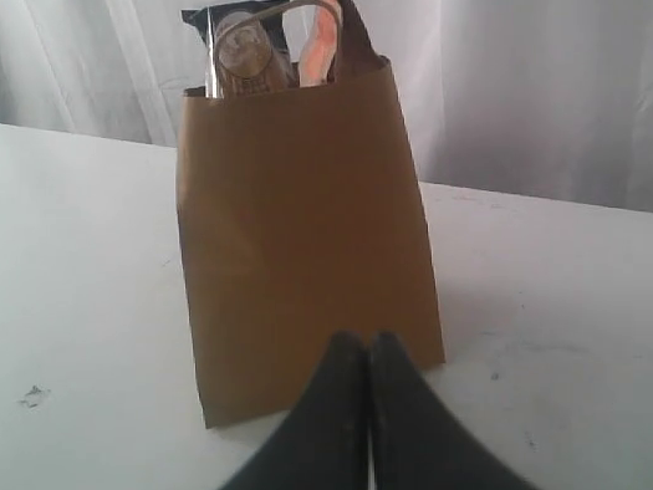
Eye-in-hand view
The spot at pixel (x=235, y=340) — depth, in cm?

About 46.9cm from the camera.

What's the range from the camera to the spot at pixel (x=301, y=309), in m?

About 0.467m from the camera.

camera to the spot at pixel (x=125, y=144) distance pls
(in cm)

It's 107.0cm away.

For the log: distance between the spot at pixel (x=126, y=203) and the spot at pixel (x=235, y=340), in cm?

Somewhere around 48.5cm.

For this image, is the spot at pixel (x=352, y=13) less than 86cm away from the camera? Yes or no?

yes

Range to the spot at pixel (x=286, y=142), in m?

Somewhere near 0.394m.

